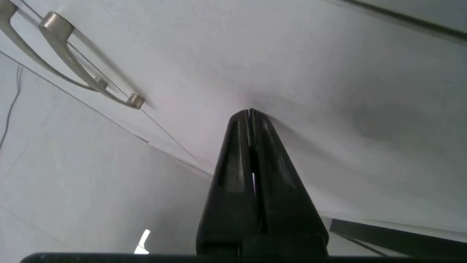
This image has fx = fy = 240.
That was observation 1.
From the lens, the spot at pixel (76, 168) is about 90.7 centimeters away.
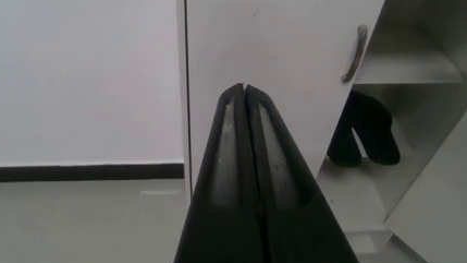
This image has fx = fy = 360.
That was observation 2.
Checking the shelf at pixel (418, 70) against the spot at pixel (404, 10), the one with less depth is the shelf at pixel (418, 70).
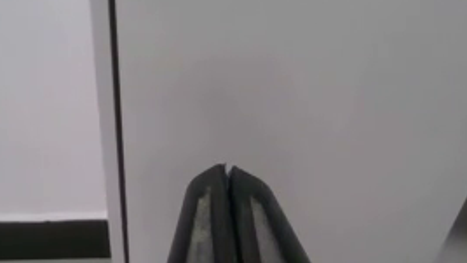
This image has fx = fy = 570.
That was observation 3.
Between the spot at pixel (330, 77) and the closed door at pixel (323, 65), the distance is 1.0 centimeters.
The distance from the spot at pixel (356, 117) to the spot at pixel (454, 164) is 8.9 centimeters.
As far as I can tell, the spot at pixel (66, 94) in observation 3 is 65.1 centimeters from the camera.
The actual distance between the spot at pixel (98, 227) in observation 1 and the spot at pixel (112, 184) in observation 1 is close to 16.1 centimeters.
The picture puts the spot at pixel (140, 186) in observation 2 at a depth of 112.0 centimeters.
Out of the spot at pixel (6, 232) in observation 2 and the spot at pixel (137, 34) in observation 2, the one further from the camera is the spot at pixel (6, 232) in observation 2.
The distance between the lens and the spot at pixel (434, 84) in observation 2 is 74.6 centimeters.
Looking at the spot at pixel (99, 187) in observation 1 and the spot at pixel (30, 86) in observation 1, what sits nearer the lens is the spot at pixel (99, 187) in observation 1.
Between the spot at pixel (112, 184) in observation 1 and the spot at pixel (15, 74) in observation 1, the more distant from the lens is the spot at pixel (15, 74) in observation 1.
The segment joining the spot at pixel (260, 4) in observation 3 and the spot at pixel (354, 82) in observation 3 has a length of 7.9 centimeters.
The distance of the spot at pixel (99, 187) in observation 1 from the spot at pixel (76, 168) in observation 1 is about 12.1 centimeters.
